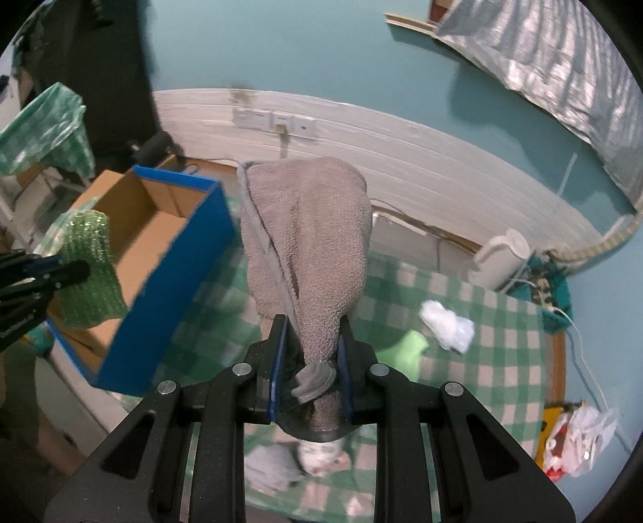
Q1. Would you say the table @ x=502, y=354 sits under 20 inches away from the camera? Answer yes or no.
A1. yes

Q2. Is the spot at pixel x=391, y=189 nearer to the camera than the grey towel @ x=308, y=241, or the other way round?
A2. the grey towel @ x=308, y=241

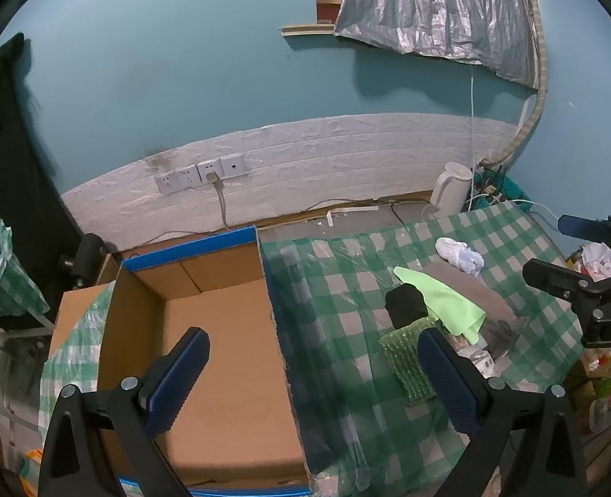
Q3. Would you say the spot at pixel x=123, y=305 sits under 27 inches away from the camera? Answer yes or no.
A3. yes

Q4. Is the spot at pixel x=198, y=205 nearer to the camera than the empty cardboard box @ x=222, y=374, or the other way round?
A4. the empty cardboard box @ x=222, y=374

